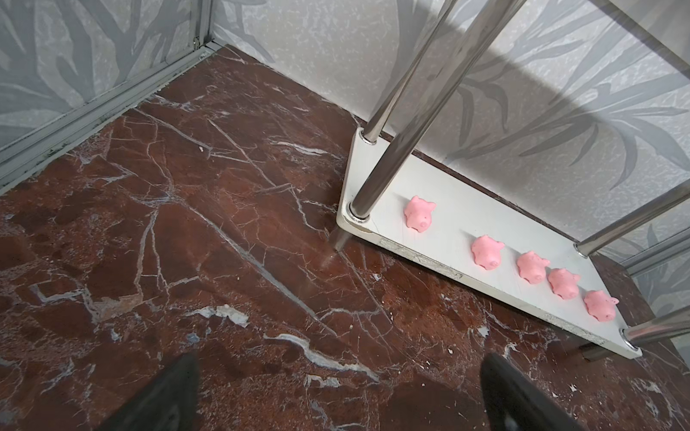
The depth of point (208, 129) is 40.8 centimeters.
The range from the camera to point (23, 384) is 19.6 centimeters.
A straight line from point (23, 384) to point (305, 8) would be 60.7 centimeters long.
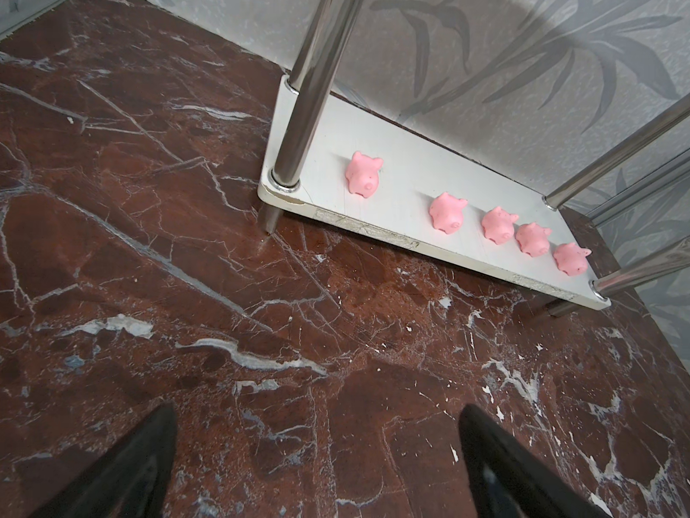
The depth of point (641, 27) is 52.1 centimeters.
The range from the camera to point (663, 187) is 73.2 centimeters.
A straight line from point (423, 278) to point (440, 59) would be 40.0 centimeters long.
